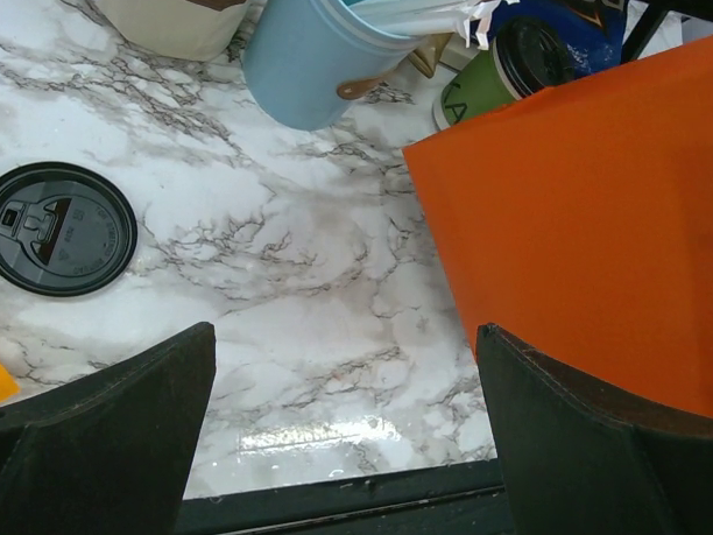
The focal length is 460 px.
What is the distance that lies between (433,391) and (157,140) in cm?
34.1

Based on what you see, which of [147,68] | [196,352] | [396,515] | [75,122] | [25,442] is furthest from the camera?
[396,515]

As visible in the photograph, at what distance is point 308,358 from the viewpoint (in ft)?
1.322

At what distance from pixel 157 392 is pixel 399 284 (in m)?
0.360

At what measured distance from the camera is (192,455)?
130mm

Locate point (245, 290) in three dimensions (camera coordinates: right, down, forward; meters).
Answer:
(-0.093, 0.020, 0.385)

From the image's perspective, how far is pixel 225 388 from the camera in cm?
36.8

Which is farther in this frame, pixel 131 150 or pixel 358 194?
pixel 358 194

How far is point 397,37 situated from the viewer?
0.962ft

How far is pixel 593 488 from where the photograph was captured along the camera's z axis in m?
0.073

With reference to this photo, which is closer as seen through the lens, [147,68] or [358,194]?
[147,68]

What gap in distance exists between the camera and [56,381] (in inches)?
12.48

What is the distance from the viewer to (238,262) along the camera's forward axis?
0.385 metres

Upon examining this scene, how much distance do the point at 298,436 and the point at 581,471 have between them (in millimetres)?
344

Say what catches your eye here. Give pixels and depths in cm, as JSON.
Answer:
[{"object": "blue cup", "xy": [304, 50], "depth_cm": 32.7}]

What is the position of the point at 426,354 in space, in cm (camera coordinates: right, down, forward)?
(7.2, 8.9, 46.1)

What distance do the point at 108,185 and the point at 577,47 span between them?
48.5 centimetres

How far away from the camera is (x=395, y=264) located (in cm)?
45.7
